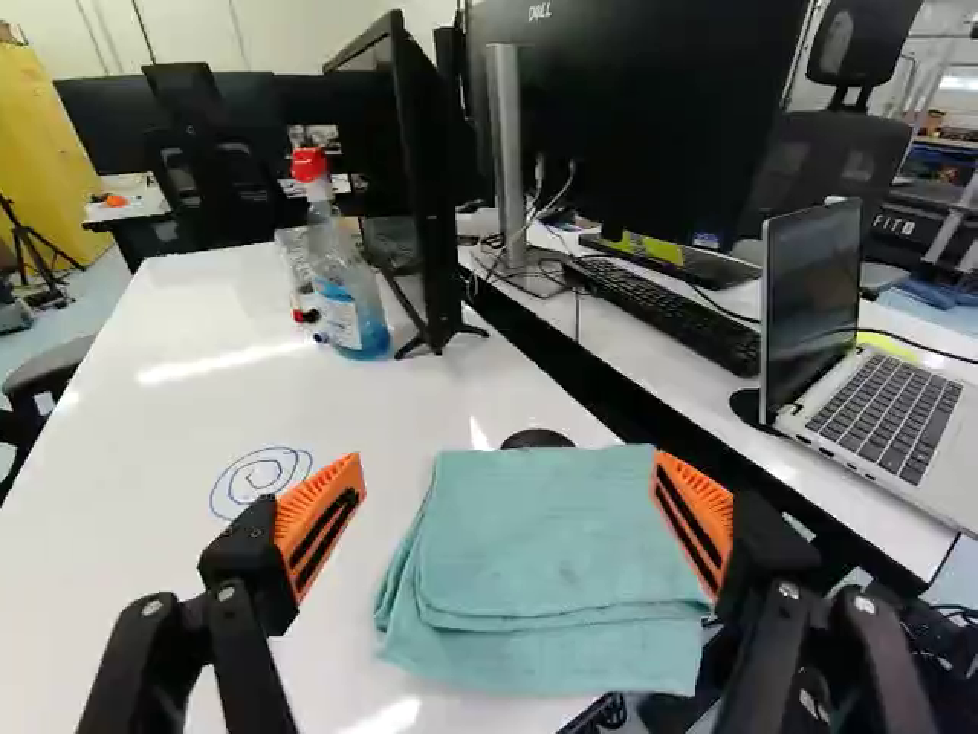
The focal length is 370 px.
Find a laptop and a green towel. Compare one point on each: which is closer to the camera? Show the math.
Laptop: pixel (897, 421), depth ≈ 40.3 cm
Green towel: pixel (541, 577), depth ≈ 27.6 cm
Compare the depths: 27.6 < 40.3
Closer: green towel
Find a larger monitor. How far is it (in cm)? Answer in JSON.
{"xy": [653, 92], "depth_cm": 49.5}
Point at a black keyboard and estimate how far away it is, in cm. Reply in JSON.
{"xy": [731, 344], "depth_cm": 52.5}
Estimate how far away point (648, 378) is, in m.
0.502
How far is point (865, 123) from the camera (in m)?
0.906
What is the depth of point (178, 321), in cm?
63.0
